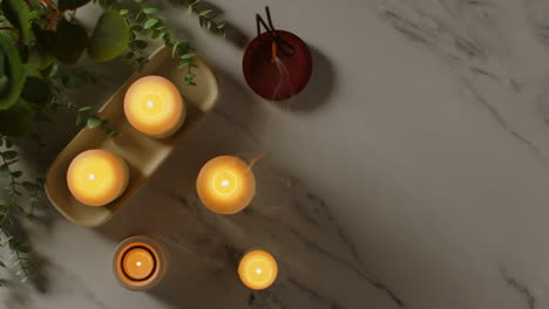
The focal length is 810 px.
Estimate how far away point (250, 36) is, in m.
1.008
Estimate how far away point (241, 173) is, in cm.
94.7
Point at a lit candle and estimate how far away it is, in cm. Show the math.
Position in the image: (96, 177)
Endpoints: (67, 180), (127, 173)
Size in the image = sqrt((127 - 67)**2 + (180 - 173)**2) = 60 px
True size ~ 6.9 cm
Distance from the camera = focal length * true size / size in the image = 810 * 6.9 / 60 = 93.2 cm
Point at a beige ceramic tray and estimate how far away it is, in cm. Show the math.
Position in the image: (130, 139)
Endpoints: (58, 210), (208, 64)
Size in the image = sqrt((208 - 58)**2 + (210 - 64)**2) = 209 px
True size ~ 25.0 cm
Distance from the camera = focal length * true size / size in the image = 810 * 25.0 / 209 = 96.9 cm
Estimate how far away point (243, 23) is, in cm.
100.6
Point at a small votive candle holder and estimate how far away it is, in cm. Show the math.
Position in the image: (140, 262)
Endpoints: (116, 279), (163, 245)
Size in the image = sqrt((163 - 116)**2 + (279 - 245)**2) = 58 px
True size ~ 6.9 cm
Distance from the camera = focal length * true size / size in the image = 810 * 6.9 / 58 = 96.4 cm
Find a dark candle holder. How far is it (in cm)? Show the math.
Position in the image: (276, 62)
Endpoints: (265, 8), (286, 98)
Size in the image = sqrt((286 - 265)**2 + (98 - 8)**2) = 92 px
True size ~ 11.4 cm
Distance from the camera = focal length * true size / size in the image = 810 * 11.4 / 92 = 100.4 cm
